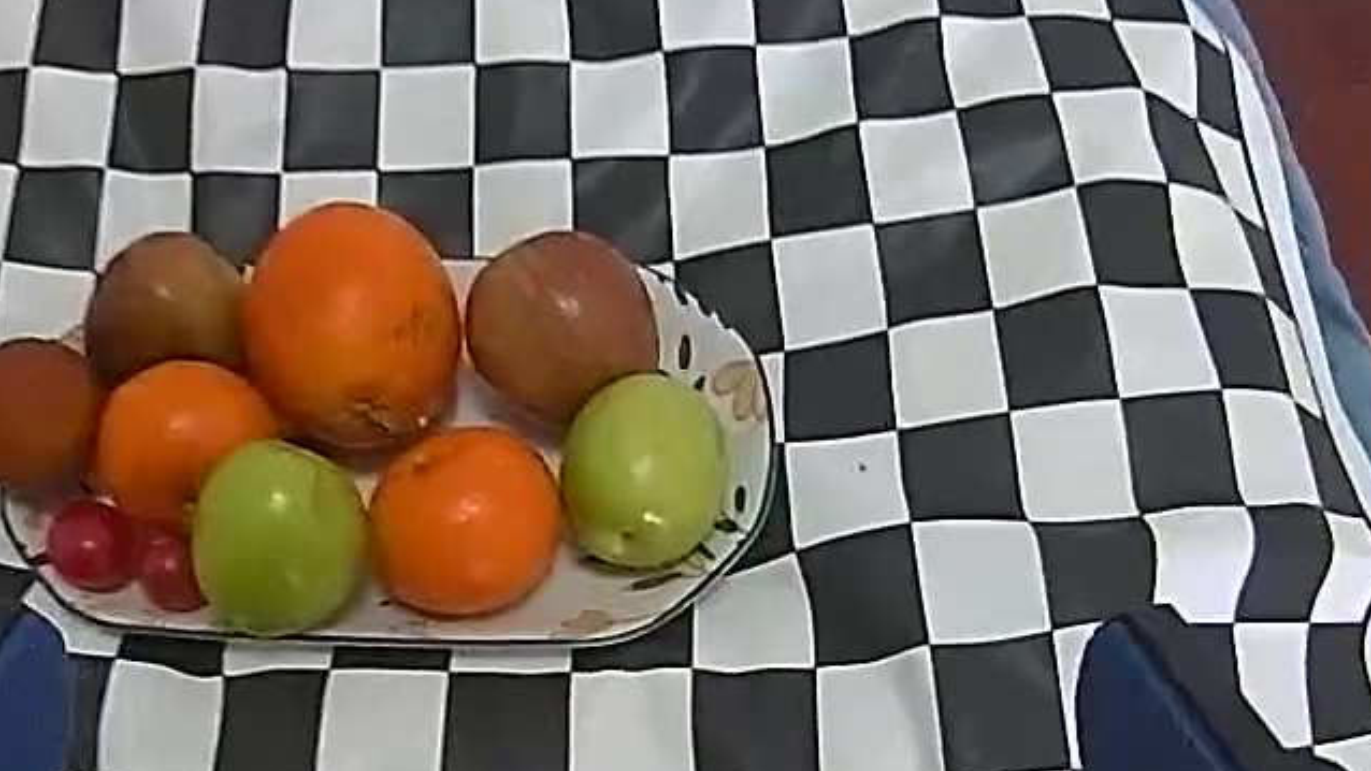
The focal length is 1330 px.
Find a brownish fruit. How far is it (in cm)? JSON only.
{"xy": [559, 306], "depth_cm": 43.7}
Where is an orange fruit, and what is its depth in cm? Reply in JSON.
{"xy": [465, 518], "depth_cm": 39.7}
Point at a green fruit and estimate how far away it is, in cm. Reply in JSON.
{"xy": [643, 452], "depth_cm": 40.7}
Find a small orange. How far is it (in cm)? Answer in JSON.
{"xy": [177, 413], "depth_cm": 41.9}
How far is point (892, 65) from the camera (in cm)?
51.0
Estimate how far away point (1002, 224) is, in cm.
46.6
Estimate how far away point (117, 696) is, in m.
0.40
